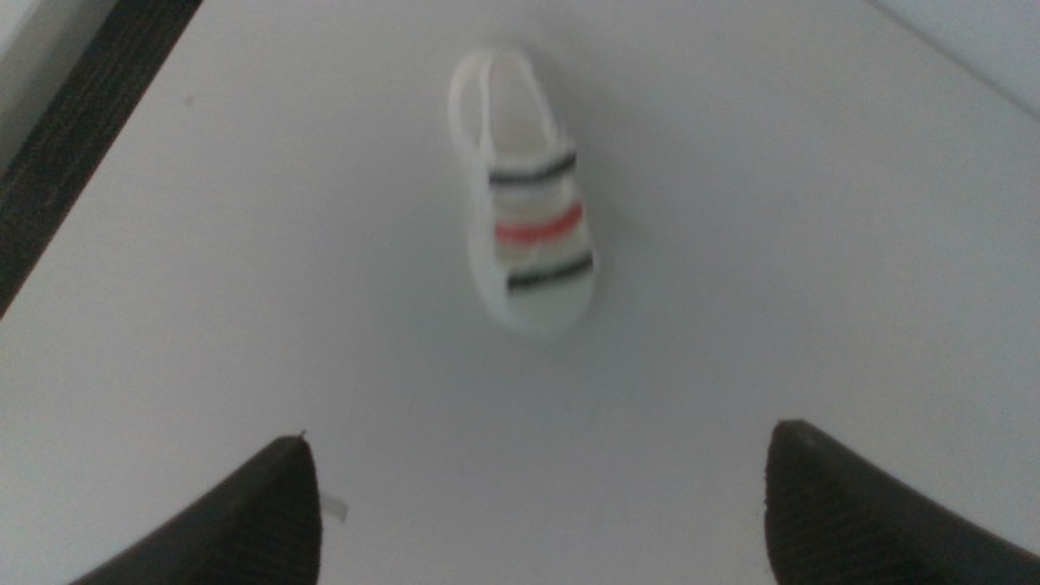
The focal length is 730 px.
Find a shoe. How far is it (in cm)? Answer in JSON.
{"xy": [524, 194], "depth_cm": 33.7}
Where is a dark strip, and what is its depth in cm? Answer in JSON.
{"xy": [82, 112], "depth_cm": 32.5}
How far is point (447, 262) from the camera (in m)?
0.34
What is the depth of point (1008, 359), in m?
0.41
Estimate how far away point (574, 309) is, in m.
0.35
